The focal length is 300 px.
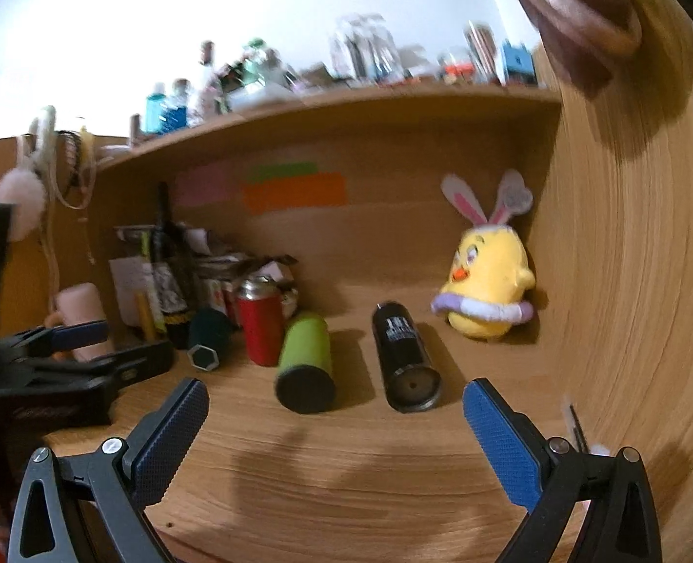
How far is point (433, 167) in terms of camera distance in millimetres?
502

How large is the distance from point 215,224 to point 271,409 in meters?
0.44

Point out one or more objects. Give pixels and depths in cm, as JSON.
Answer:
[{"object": "black cup", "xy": [405, 358], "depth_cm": 30.9}, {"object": "loaded shelf", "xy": [322, 100], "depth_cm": 30.3}, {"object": "teal cup", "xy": [209, 336], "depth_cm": 40.6}, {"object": "red cup", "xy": [261, 321], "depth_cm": 39.6}, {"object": "green cup", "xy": [305, 360], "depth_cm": 30.9}]

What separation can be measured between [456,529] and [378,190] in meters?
0.52

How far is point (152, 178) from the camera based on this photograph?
1.930ft

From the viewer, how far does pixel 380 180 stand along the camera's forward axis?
52.8 cm

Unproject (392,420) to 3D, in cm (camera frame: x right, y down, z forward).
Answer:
(5.0, 14.8, 29.5)

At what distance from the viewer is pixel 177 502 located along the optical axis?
0.18 m

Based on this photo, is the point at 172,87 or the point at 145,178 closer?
the point at 172,87

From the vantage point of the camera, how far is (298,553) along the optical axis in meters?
0.15

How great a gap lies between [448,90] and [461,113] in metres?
0.10

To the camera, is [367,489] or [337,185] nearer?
[367,489]

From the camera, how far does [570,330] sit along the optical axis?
29.6cm

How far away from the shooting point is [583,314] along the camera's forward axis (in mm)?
267

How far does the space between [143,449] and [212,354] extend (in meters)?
0.37

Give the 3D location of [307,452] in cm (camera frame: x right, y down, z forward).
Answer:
(-3.7, 16.5, 25.6)

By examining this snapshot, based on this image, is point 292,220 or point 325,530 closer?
point 325,530

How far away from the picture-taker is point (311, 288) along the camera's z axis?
60.9 centimetres
